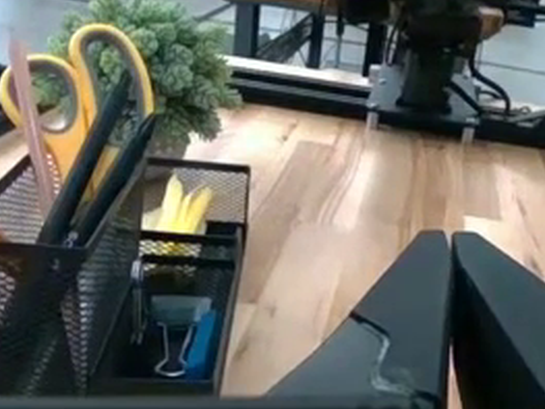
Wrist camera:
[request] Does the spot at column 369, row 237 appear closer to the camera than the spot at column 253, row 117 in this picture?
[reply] yes
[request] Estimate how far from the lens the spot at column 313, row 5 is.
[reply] Roughly 1.768 m.
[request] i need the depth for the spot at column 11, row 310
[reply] 0.280 m, roughly.
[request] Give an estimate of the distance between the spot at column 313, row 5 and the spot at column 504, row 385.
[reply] Approximately 1.785 m.
